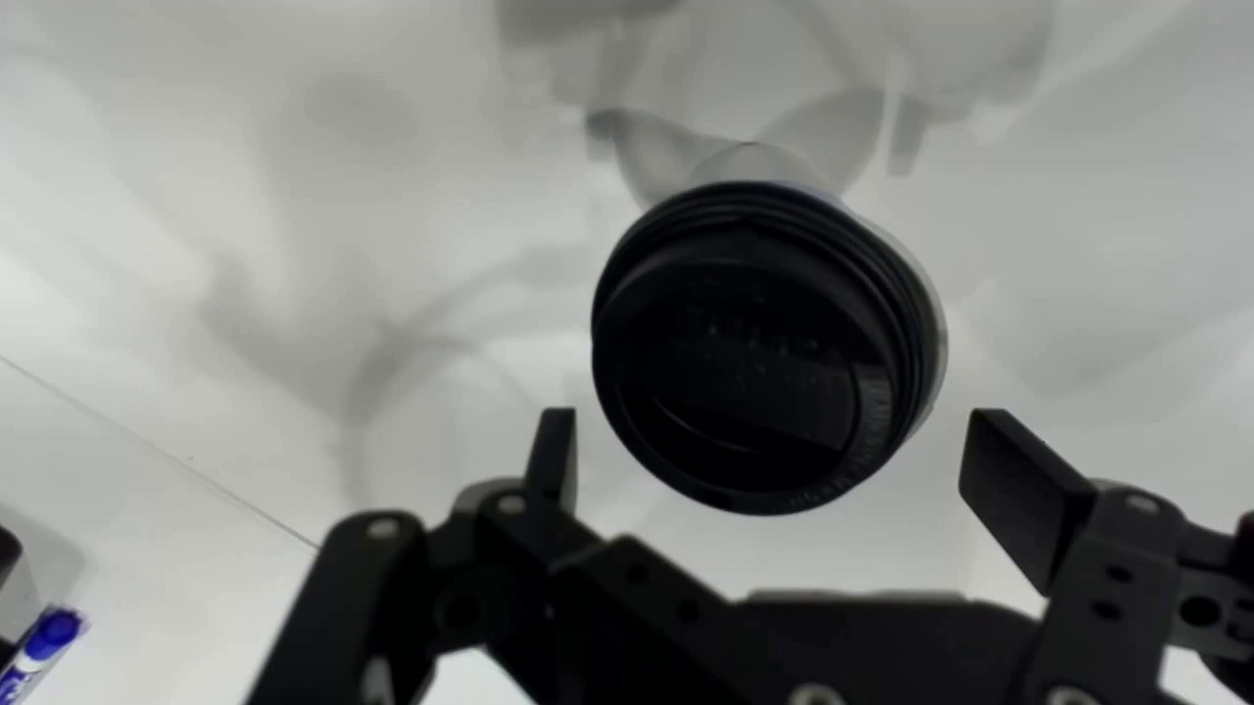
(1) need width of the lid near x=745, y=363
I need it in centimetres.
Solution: 7.5
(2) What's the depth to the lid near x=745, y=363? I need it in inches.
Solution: 5.9
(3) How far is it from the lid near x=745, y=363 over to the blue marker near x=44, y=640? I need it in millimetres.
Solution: 407
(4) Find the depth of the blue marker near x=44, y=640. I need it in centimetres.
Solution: 36.1
